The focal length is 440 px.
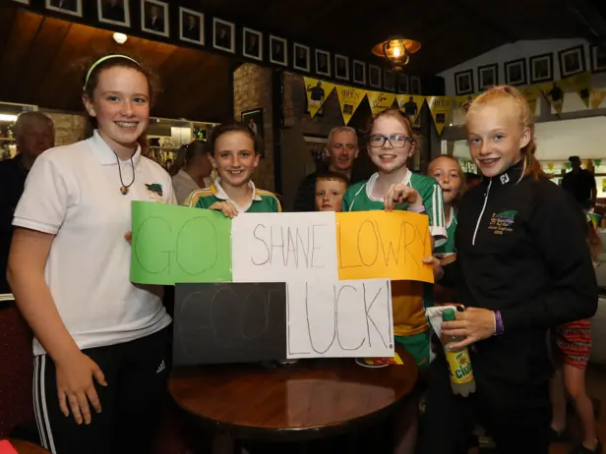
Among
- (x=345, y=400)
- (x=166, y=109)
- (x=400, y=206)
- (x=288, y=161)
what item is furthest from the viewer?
(x=166, y=109)

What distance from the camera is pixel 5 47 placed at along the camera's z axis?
470 centimetres

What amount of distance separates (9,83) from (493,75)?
6.55m

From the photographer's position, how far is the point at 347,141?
9.04 feet

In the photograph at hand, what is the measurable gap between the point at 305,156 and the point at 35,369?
4471 millimetres

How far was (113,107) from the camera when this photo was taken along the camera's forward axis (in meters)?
1.25

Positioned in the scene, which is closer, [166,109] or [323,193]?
[323,193]

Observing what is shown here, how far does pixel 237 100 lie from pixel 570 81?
4460mm

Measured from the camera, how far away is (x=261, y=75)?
511 centimetres

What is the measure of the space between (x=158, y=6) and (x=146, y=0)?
0.12 meters

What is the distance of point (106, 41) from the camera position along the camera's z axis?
4.88 meters

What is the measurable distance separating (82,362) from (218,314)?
1.19 ft

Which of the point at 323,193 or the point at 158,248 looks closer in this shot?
the point at 158,248

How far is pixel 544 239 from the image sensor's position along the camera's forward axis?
1.19 metres

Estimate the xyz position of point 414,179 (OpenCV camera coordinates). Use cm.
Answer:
(43, -18, 170)

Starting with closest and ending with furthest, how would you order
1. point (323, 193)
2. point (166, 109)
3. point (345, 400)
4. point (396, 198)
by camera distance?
1. point (345, 400)
2. point (396, 198)
3. point (323, 193)
4. point (166, 109)

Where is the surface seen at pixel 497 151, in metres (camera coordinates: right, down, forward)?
(0.57, -0.22, 1.28)

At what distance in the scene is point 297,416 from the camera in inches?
41.2

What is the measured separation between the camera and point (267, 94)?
16.7ft

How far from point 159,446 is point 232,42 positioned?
13.1 feet

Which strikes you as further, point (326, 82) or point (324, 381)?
point (326, 82)

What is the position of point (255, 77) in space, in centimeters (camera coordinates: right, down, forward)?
(-56, -178, 519)

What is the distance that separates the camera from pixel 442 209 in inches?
64.1
